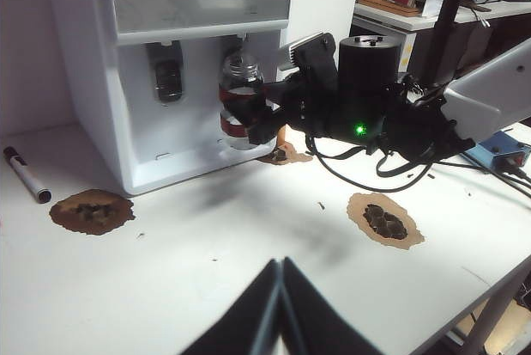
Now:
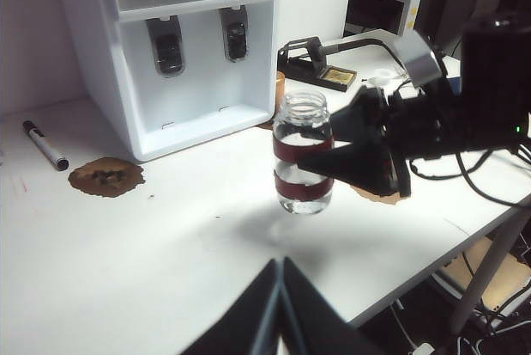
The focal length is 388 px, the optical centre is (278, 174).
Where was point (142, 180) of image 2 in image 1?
[132, 216]
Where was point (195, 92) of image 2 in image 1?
[193, 122]
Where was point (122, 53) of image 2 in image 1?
[117, 78]
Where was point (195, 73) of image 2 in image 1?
[195, 102]
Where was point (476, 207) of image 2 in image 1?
[494, 254]
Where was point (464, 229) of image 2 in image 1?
[484, 278]
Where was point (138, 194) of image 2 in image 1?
[126, 232]
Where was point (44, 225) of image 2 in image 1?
[17, 266]
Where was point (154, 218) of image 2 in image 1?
[143, 260]
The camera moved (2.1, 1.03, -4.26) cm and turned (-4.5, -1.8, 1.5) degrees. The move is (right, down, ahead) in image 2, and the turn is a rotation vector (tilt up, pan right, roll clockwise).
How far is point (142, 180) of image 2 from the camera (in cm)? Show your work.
Match in image 1: (132, 216)
Lens distortion: small
Corrected for the turn = (132, 216) rotated by (4.5, 1.8, -1.5) degrees = (147, 189)
Shift in y = 189 − 180 = 9 px, too small to triangulate
Estimated depth ≈ 56.0 cm
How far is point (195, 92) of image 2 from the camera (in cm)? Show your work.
Match in image 1: (193, 122)
Lens distortion: small
Corrected for the turn = (193, 122) rotated by (4.5, 1.8, -1.5) degrees = (203, 93)
Shift in x = 203 − 195 = 8 px, too small to triangulate
Estimated depth ≈ 62.3 cm
